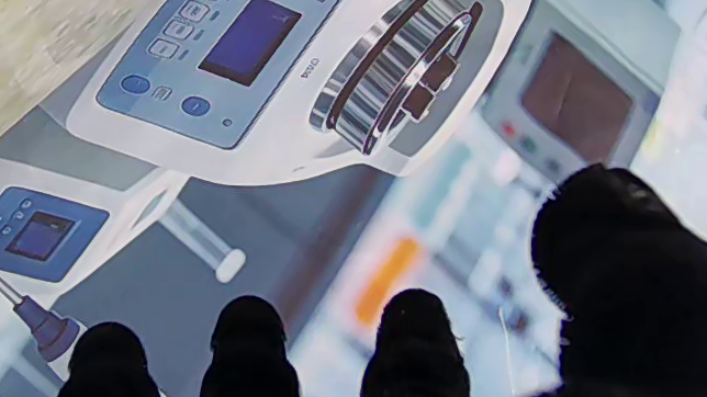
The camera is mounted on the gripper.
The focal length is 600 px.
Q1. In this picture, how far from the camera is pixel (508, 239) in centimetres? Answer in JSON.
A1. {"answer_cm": 81.3}

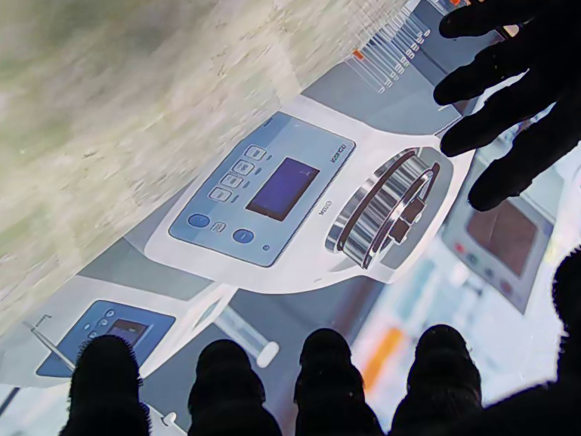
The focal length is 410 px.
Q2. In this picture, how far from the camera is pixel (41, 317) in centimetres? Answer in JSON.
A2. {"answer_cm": 53.1}

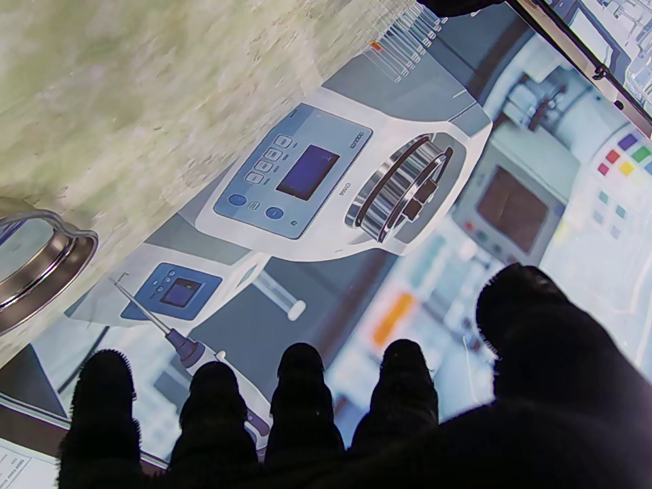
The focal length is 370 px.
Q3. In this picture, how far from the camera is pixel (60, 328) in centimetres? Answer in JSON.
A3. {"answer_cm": 49.9}

